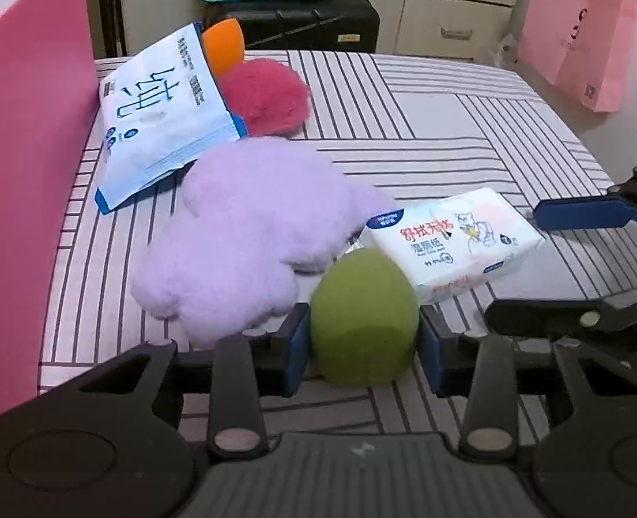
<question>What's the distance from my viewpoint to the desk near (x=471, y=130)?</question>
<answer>278 mm, roughly.</answer>
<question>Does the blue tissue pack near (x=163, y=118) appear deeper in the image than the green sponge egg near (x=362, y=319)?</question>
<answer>yes</answer>
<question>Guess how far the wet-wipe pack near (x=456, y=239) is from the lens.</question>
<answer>182 mm from the camera.</answer>
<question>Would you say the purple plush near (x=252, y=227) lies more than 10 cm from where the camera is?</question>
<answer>yes</answer>
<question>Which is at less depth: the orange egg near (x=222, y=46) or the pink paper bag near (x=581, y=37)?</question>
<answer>It's the orange egg.</answer>
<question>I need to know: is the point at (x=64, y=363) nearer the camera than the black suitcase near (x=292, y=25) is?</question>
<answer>yes</answer>
